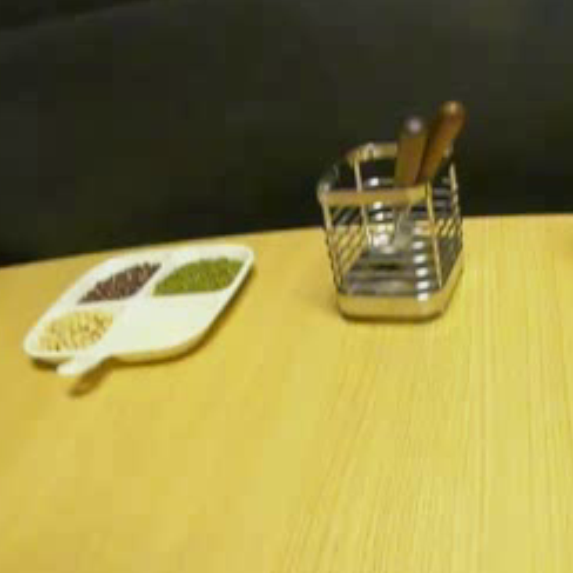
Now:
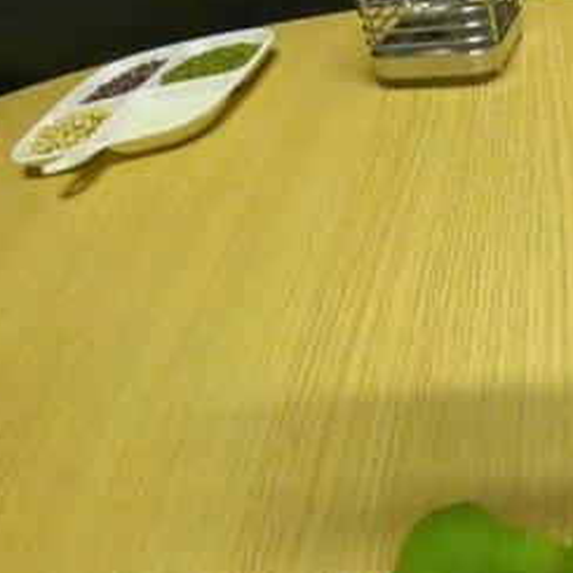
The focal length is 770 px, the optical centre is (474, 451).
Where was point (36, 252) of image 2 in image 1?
[51, 443]
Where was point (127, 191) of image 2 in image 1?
[129, 398]
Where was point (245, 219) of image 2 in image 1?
[232, 439]
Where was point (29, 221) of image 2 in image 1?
[41, 413]
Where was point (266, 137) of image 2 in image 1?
[247, 360]
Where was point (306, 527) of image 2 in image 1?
out of view
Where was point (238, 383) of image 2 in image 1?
out of view
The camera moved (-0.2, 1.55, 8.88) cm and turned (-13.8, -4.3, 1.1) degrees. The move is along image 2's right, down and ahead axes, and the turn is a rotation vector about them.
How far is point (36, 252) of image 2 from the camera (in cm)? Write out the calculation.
In image 1: (51, 443)
Lens distortion: too large to triangulate
Depth ≈ 34.6 cm
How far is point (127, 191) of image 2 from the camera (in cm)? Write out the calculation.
In image 1: (129, 398)
Lens distortion: too large to triangulate
Depth ≈ 36.7 cm
